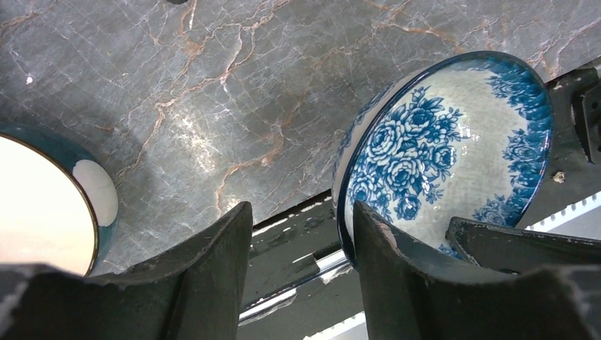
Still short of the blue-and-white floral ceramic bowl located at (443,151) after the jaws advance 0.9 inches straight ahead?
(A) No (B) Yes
B
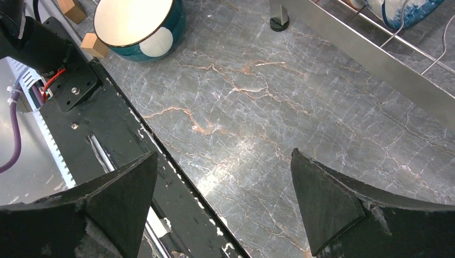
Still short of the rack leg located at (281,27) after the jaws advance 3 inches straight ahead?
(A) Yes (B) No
A
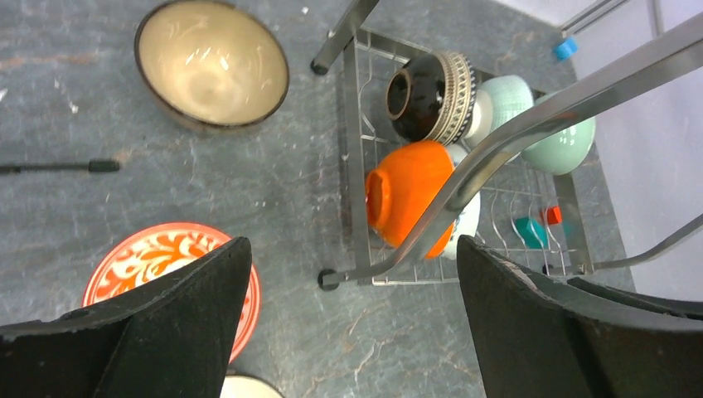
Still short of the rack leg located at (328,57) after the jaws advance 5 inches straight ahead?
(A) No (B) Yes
B
